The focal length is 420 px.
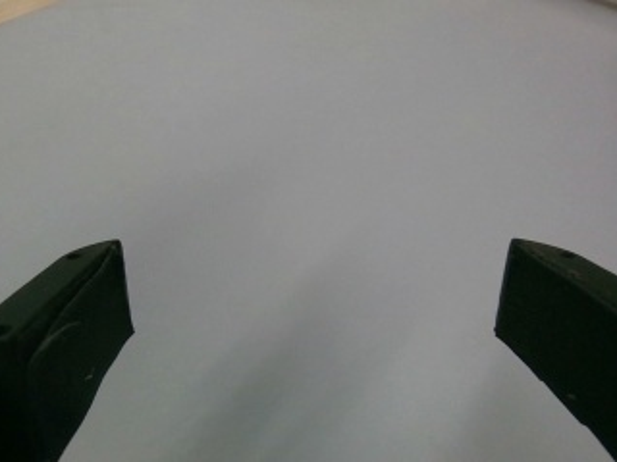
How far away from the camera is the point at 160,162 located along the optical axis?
21.9 centimetres

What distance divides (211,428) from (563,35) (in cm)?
33.4

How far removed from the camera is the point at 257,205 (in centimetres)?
20.7

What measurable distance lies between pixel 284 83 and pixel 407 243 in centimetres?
13.0

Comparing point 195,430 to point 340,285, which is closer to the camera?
point 195,430

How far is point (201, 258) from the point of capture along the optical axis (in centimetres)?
18.9

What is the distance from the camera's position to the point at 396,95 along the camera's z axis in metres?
0.260

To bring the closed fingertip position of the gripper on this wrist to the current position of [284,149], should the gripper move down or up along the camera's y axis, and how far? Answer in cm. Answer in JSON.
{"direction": "up", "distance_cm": 5.3}

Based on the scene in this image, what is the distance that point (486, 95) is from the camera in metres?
0.263

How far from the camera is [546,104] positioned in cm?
26.1

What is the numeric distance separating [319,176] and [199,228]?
67mm

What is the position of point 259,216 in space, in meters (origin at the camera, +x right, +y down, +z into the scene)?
(-0.024, -0.007, 0.204)

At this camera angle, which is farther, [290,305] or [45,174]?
[45,174]

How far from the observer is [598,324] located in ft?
0.242

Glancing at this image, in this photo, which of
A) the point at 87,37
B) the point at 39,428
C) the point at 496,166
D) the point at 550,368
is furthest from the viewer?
the point at 87,37

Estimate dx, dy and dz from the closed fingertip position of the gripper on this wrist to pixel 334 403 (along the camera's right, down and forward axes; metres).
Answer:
(0.010, 0.057, 0.044)

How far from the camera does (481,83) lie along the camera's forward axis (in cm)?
26.9

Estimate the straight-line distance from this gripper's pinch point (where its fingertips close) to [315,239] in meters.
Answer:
0.084

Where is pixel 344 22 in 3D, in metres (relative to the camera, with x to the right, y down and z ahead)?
(0.025, -0.150, 0.303)

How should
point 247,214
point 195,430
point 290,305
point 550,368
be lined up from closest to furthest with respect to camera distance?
point 550,368 < point 195,430 < point 290,305 < point 247,214

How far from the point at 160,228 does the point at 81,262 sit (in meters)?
0.124

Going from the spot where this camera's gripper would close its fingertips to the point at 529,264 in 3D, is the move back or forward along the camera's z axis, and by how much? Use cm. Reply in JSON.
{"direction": "back", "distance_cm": 2.4}

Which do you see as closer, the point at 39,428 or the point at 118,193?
the point at 39,428

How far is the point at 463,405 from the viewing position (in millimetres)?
160

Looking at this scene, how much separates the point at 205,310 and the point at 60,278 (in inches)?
4.25

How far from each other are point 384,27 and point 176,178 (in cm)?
19.0

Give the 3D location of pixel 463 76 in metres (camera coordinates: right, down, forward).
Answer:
(0.097, -0.098, 0.273)
